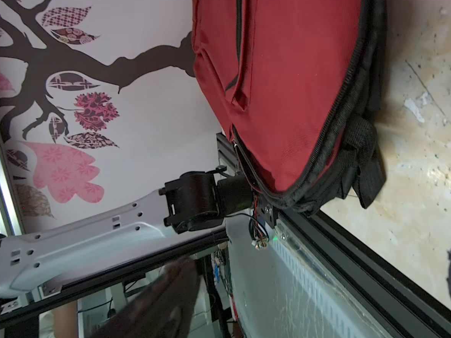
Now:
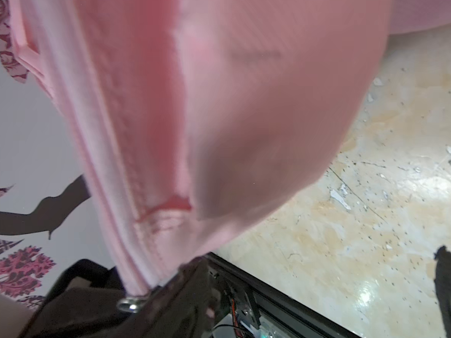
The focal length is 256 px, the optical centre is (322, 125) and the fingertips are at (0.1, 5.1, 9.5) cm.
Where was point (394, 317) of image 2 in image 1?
[431, 244]
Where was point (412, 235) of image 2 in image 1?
out of view
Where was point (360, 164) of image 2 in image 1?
out of view
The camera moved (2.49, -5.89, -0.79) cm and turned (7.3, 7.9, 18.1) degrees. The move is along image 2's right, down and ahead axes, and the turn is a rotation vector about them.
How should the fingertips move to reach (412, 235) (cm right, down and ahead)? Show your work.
Same point in image 1: out of view, so can't triangulate
Estimated depth ≈ 16.8 cm
Right of the camera ≈ 5.9 cm
Down from the camera ≈ 6.8 cm
From the fingertips = (right, down, depth) − fingertips = (5.9, 6.8, 16.8) − (0.1, 5.1, 9.5) = (5.8, 1.7, 7.3) cm
If I closed now, would that point be between the fingertips? no
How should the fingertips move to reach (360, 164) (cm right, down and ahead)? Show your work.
Same point in image 1: out of view, so can't triangulate
Estimated depth ≈ 18.2 cm
Right of the camera ≈ 2.8 cm
Down from the camera ≈ 2.6 cm
From the fingertips = (right, down, depth) − fingertips = (2.8, 2.6, 18.2) − (0.1, 5.1, 9.5) = (2.7, -2.5, 8.7) cm
If I closed now, would that point be between the fingertips? no
